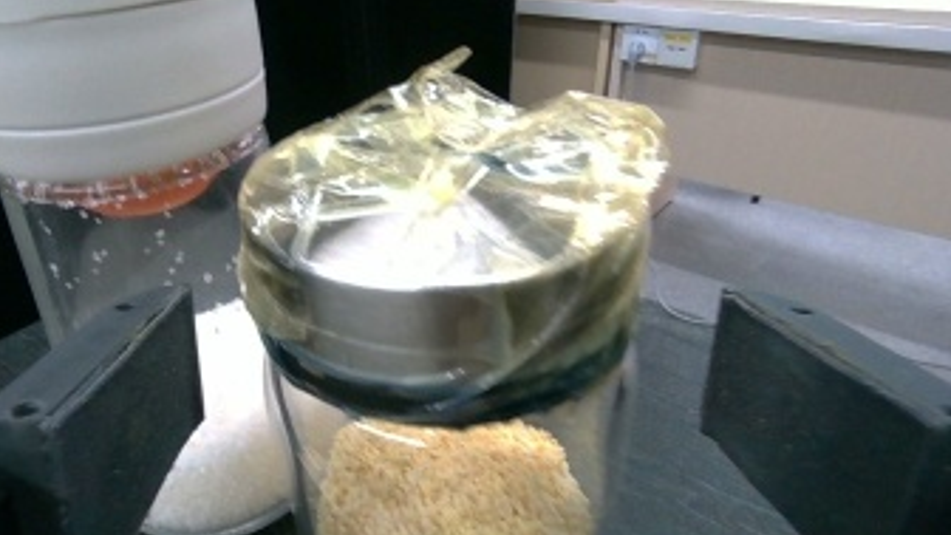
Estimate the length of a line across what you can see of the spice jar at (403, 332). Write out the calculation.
Physical size ≈ 4.7 cm
Endpoints: (261, 332), (632, 332)
Size in pixels = 632 − 261 = 371 px
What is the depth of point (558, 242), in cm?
6.7
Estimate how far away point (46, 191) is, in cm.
10.8
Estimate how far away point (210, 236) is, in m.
0.12
